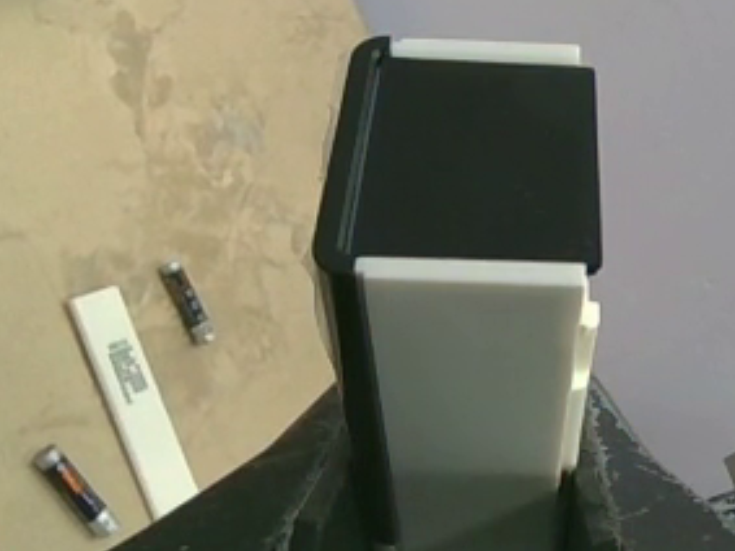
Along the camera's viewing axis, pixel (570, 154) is 0.09m out.
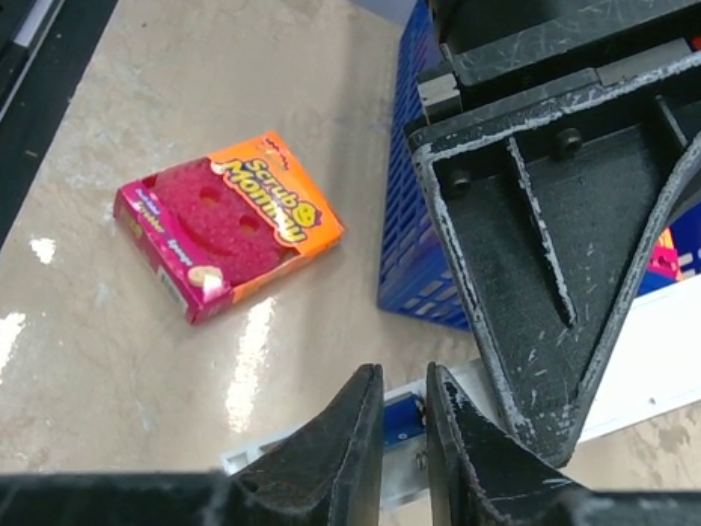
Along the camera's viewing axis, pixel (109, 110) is 0.50m out.
